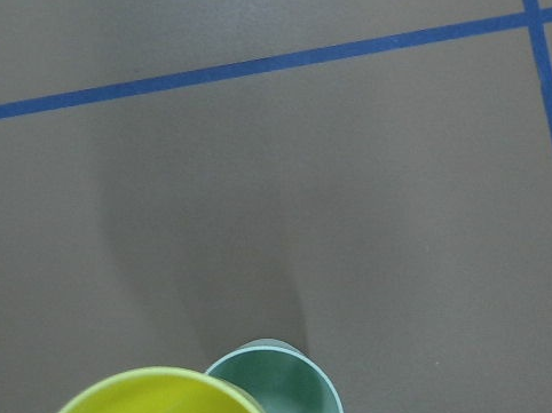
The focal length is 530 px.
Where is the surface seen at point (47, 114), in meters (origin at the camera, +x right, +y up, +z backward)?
(-0.159, 0.064, -0.358)

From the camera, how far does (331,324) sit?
348mm

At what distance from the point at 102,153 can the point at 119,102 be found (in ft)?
0.12

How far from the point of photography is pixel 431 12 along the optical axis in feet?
1.20

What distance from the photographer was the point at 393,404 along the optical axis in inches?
13.54

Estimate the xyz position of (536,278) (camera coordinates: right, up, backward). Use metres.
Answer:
(0.168, -0.047, -0.352)

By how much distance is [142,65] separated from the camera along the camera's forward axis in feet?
1.19

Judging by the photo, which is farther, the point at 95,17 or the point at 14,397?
the point at 95,17

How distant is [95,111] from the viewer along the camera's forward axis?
0.36 meters

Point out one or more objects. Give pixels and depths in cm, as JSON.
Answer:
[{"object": "green cup", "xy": [296, 398], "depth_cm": 33.3}]

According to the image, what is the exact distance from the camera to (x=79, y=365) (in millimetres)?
344

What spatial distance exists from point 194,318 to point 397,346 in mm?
134

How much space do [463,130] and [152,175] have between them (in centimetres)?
21.0

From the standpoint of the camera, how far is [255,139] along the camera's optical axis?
0.36 meters

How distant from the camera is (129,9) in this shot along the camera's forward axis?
14.40 inches

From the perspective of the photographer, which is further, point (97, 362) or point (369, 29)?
point (369, 29)

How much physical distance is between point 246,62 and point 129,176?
11.2 centimetres
